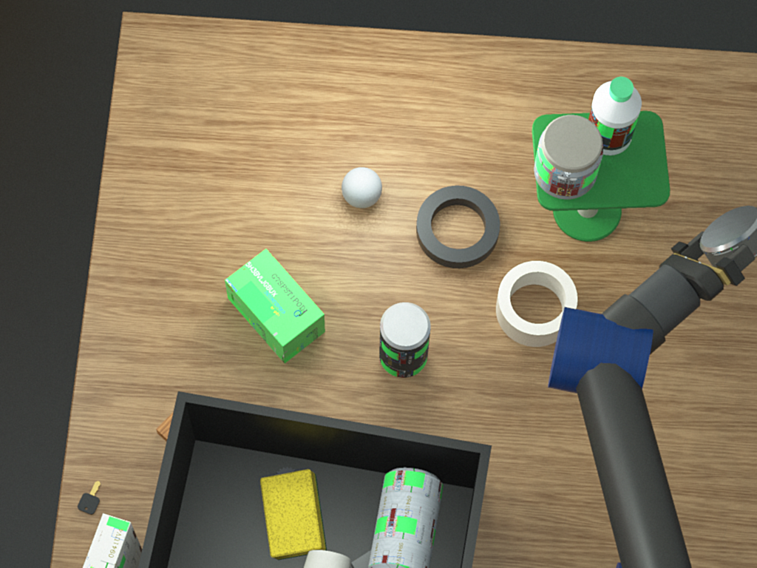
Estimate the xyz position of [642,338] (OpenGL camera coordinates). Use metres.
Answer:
(0.307, -0.063, -2.296)

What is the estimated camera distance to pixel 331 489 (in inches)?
102.87

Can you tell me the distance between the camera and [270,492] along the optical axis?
2.56 metres

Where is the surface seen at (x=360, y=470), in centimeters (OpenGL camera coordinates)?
(-2.4, -24.7, -262.3)

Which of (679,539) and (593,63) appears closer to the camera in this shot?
(679,539)

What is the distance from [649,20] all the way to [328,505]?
152.7 cm

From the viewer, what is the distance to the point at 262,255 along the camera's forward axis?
2.66 metres

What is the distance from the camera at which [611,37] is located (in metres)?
3.76

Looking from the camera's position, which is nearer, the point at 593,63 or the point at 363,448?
the point at 363,448

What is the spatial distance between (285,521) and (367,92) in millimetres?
653

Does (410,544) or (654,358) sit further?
(654,358)

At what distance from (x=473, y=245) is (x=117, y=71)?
57.7cm

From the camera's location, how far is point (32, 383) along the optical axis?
137.54 inches

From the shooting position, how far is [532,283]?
272.2 cm

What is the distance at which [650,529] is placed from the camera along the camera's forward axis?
217.2 centimetres

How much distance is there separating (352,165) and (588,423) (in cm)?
66.9

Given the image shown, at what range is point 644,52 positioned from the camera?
9.375 feet

